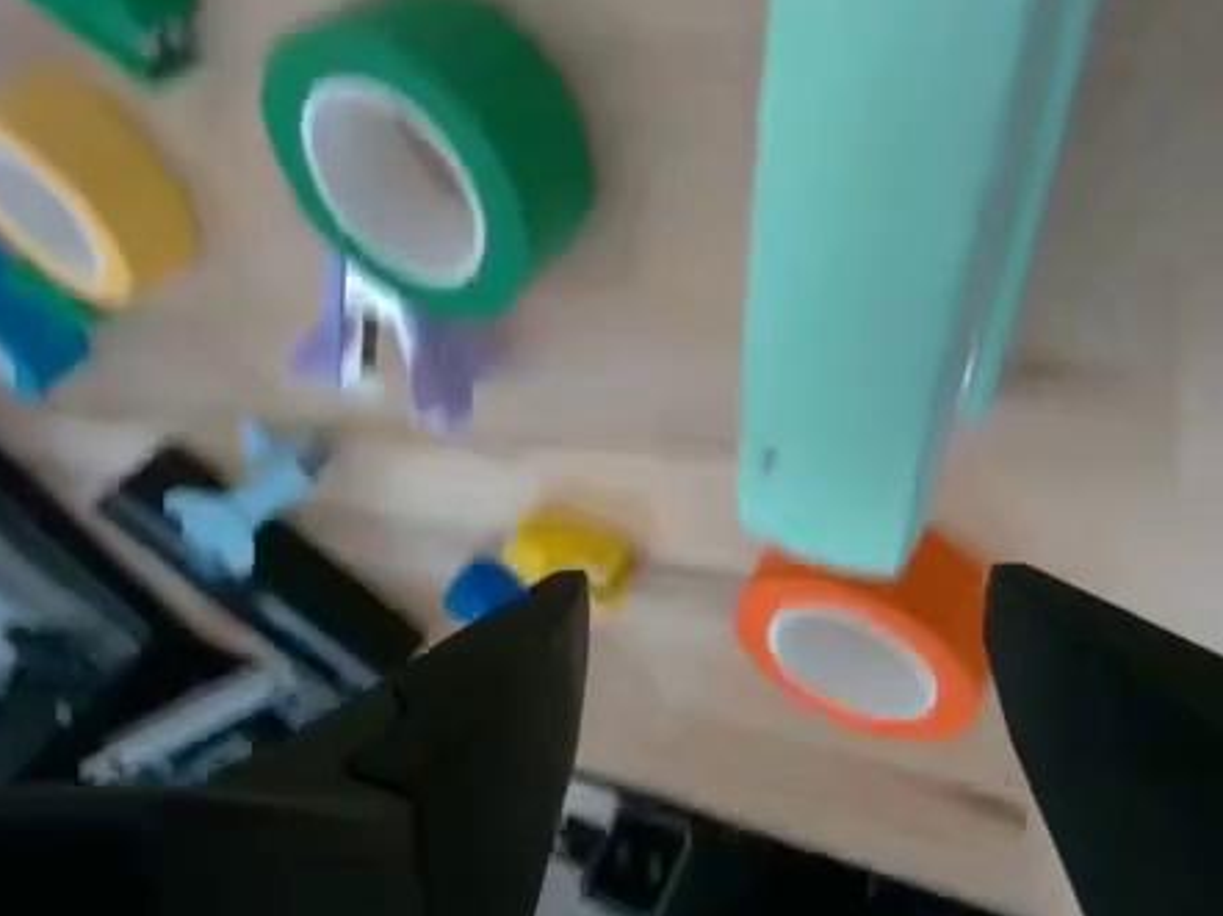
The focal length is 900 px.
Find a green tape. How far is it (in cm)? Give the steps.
Location: (421, 109)
Edge pixels: (312, 23), (547, 258)
Size in the image = √((547 − 312)² + (258 − 23)²) = 332 px
True size ≈ 5.7 cm
Depth = focal length × true size ÷ size in the image = 900 × 5.7 ÷ 332 = 15.5 cm
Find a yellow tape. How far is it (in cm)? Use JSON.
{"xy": [59, 167], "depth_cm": 23.1}
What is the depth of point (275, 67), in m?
0.165
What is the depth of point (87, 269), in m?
0.260
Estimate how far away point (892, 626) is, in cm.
19.9
